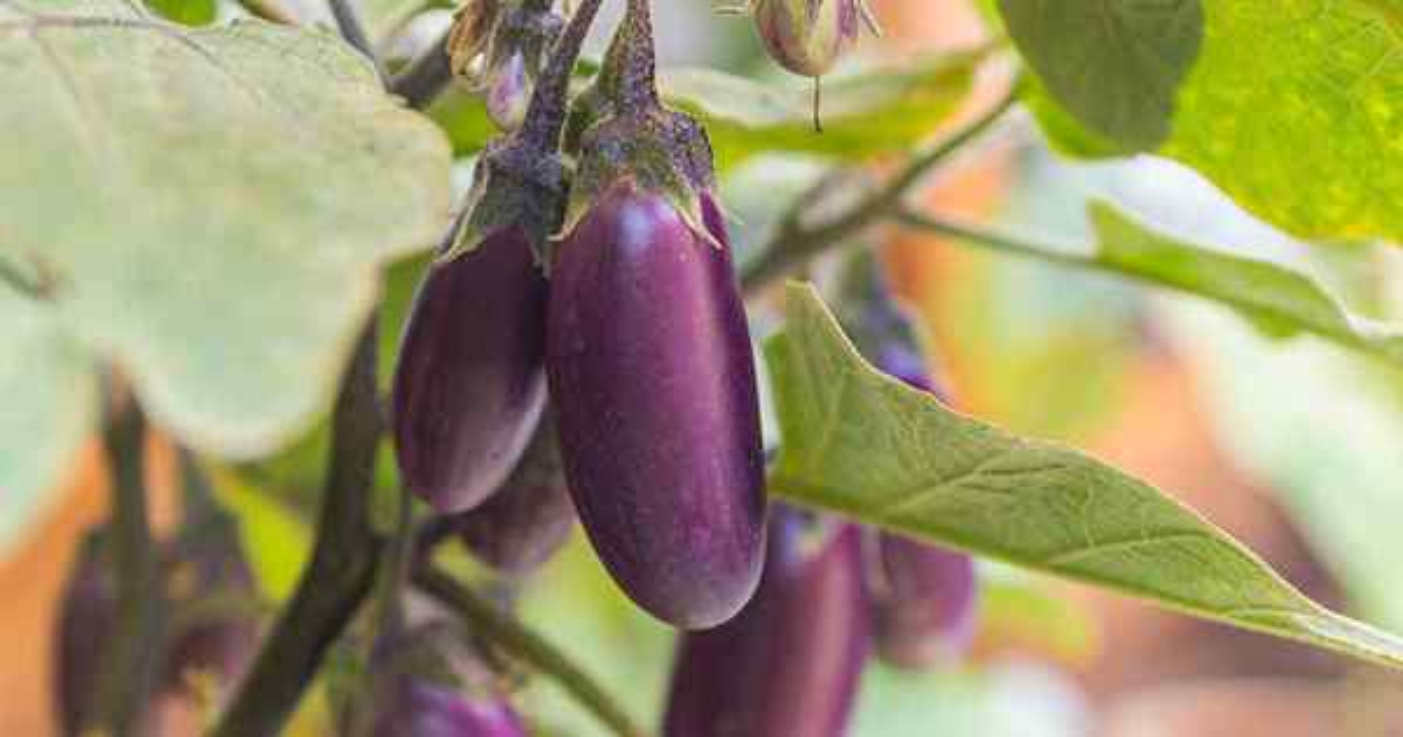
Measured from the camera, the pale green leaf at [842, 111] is 87.5 cm away.
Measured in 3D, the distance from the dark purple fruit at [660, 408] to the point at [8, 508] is 15.6 cm.
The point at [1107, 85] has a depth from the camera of 74.8 cm.
